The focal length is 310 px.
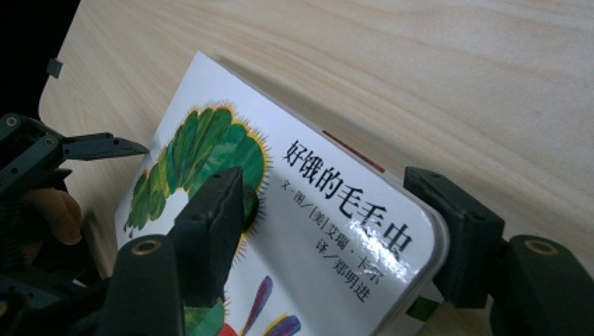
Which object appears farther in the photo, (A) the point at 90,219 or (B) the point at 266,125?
(A) the point at 90,219

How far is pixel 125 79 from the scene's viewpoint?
0.276 meters

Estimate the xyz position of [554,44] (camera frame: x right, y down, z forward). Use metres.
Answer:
(0.086, -0.041, 0.100)

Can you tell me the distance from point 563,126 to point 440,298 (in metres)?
0.067

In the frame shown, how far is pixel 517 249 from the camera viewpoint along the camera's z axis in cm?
6.3

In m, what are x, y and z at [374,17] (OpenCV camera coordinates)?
(0.036, -0.070, 0.141)

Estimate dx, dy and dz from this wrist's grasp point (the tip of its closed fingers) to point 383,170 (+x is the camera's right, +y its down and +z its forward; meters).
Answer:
(0.027, -0.006, 0.012)

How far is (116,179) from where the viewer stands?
255mm

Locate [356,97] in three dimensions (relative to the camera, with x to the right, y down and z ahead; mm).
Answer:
(27, -32, 139)

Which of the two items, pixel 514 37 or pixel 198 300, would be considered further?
pixel 514 37

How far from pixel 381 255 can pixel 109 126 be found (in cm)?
28.5

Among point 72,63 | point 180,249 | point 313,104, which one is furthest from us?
point 72,63

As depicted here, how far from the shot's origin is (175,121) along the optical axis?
0.188 metres

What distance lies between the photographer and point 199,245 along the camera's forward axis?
6.9 cm

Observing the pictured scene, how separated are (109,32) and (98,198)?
175 mm

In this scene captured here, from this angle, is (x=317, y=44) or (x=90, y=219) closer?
(x=317, y=44)

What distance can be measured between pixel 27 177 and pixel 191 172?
0.361 feet

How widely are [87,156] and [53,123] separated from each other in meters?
0.244

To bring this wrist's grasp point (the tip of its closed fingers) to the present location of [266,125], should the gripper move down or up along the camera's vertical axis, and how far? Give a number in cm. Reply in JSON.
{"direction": "up", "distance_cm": 2.3}

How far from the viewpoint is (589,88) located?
0.307 ft

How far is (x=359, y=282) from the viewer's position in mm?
76

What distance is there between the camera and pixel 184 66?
22.4 cm

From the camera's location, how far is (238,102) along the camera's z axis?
14.1 centimetres

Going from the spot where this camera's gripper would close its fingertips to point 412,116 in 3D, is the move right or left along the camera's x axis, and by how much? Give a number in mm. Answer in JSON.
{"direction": "right", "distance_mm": 38}

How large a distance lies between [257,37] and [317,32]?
0.044m

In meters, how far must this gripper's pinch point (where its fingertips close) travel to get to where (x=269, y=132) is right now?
0.027

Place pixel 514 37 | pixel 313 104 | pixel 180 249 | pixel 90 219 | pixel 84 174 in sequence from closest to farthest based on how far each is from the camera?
pixel 180 249, pixel 514 37, pixel 313 104, pixel 90 219, pixel 84 174
